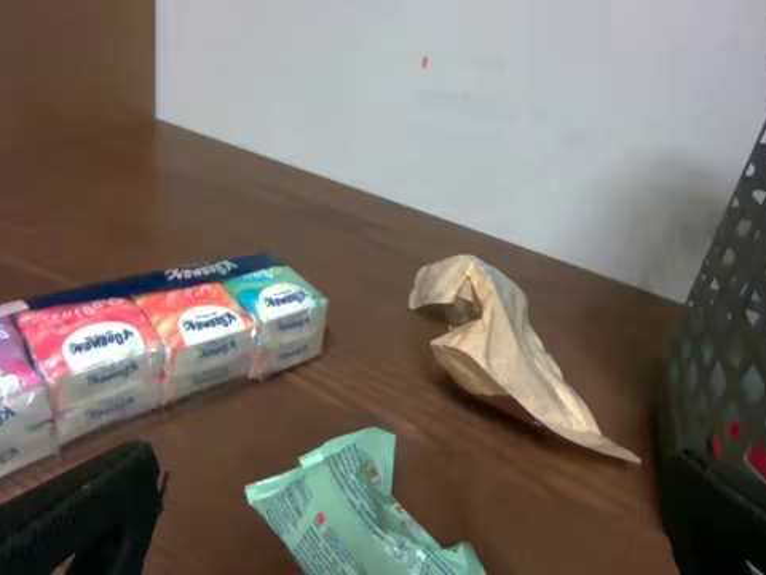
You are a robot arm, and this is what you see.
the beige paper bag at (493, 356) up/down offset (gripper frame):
4.7 inches down
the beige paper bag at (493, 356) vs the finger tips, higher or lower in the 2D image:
higher
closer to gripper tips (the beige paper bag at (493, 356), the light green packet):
light green packet
